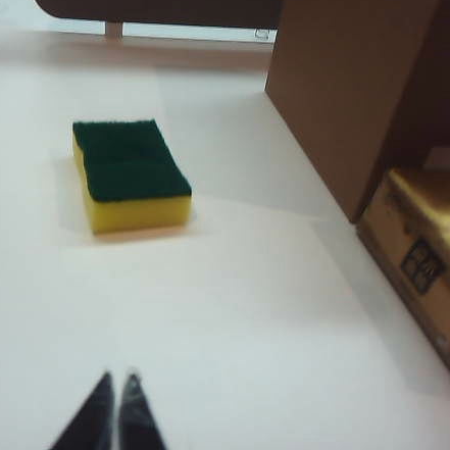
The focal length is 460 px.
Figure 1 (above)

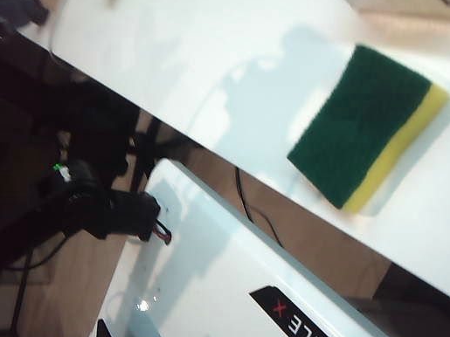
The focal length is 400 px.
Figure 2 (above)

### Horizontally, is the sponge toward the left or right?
right

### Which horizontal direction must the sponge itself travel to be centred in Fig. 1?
right

